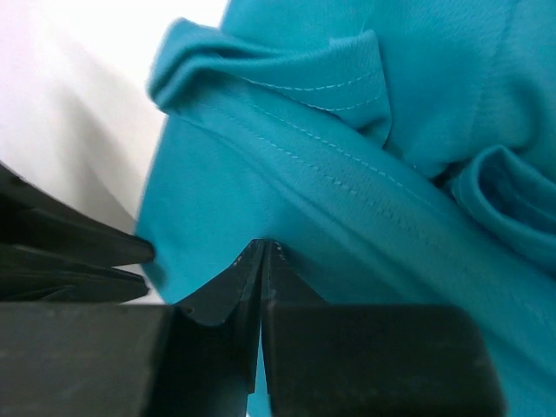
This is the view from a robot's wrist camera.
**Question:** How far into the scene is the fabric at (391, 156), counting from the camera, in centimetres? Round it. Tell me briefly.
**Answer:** The z-distance from the camera to the fabric at (391, 156) is 11 cm.

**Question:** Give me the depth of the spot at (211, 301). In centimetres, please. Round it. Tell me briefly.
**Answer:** The z-distance from the camera to the spot at (211, 301) is 8 cm.

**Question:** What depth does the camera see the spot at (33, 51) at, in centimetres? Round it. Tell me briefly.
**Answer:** Relative to the camera, the spot at (33, 51) sits at a depth of 24 cm.

